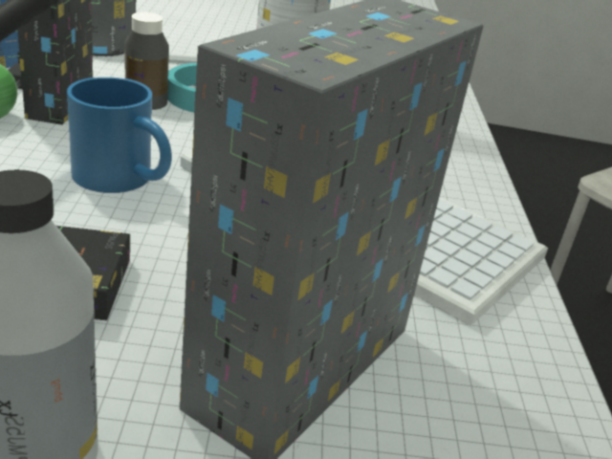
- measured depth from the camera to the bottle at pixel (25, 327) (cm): 29.9
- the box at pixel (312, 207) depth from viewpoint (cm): 30.9
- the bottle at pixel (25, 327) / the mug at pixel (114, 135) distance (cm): 30.9
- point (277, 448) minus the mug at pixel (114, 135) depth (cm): -19.3
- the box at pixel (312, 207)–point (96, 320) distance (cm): 22.5
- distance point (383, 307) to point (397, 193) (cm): 8.8
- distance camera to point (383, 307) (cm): 44.3
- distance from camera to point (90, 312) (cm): 32.8
